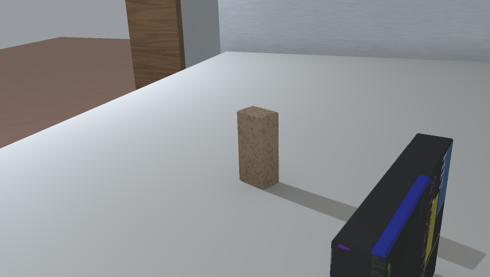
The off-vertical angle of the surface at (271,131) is 0°.
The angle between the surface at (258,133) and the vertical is 0°.
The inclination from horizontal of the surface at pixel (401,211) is 0°.
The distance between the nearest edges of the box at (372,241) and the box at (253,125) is 11.4 cm.
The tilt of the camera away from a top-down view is 69°.
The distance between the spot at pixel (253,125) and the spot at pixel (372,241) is 19.1 cm.
